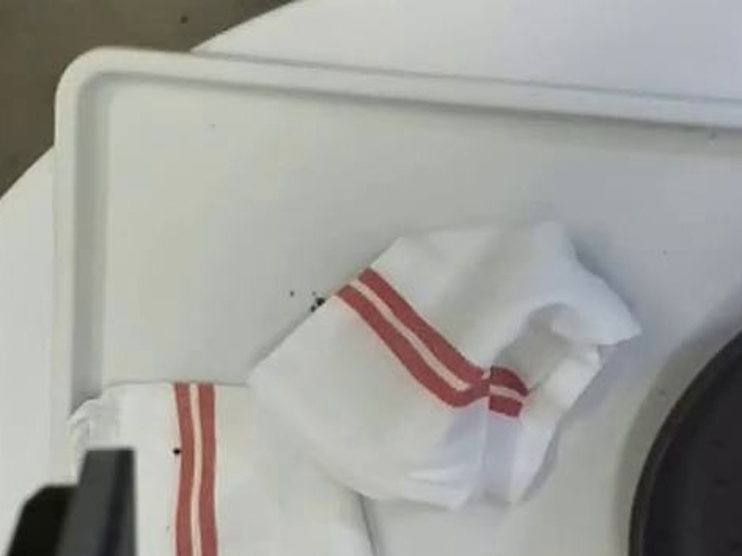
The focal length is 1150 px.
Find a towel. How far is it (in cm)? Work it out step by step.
Pixel: (434, 368)
Opposite edges: (341, 479), (572, 253)
Apparent size = sqrt((572 - 341)**2 + (479 - 253)**2) = 323 px
True size ~ 16.6 cm
Depth = focal length * true size / apparent size = 1150 * 16.6 / 323 = 59.1 cm
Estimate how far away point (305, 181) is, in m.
0.622
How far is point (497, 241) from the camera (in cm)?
59.7
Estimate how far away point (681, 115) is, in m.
0.551
